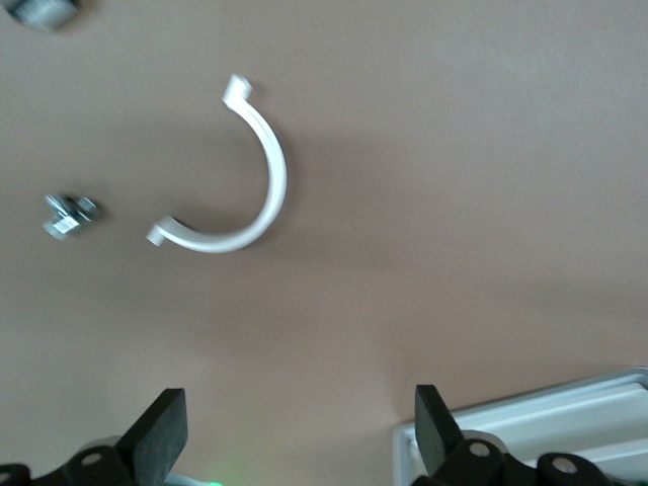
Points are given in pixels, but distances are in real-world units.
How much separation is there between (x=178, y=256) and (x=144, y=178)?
3.60 inches

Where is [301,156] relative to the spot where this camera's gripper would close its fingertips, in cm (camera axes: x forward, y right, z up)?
(21.7, -1.5, 15.1)

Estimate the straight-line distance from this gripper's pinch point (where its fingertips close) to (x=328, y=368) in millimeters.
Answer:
313

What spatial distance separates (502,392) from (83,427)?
0.576 metres

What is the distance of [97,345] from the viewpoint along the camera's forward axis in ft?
1.660

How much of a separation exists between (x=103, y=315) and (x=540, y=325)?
508mm

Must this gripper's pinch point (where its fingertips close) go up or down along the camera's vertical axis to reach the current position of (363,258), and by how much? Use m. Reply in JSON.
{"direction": "up", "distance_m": 0.050}

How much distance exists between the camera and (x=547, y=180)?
1.172 ft

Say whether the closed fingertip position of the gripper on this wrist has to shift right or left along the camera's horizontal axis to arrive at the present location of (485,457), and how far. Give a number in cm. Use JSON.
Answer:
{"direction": "right", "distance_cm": 5.1}

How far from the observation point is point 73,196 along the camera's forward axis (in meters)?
0.432

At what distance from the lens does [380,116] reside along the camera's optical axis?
358mm

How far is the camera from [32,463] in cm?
61.2

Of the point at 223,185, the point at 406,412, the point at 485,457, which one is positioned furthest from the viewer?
the point at 406,412

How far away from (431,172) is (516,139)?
3.09 inches

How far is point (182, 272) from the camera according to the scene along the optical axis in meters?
0.448

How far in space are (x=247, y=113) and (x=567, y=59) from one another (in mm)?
276

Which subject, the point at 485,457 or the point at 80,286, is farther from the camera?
the point at 80,286

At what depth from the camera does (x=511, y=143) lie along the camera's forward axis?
13.79 inches

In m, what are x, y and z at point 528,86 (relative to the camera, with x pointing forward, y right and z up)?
(0.333, 0.172, 0.138)

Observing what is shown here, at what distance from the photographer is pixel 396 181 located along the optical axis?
0.377 meters

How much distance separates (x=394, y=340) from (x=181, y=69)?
0.353 meters

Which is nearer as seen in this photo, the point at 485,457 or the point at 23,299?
the point at 485,457

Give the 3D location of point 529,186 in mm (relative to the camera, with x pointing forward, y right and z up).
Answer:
(362, 187, 56)

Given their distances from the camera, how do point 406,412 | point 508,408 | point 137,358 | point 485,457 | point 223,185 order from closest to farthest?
point 485,457
point 223,185
point 508,408
point 406,412
point 137,358

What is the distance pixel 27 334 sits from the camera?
1.690 feet

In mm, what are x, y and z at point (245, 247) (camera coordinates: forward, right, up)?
(426, -88, 0)

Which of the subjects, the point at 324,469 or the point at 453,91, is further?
the point at 324,469
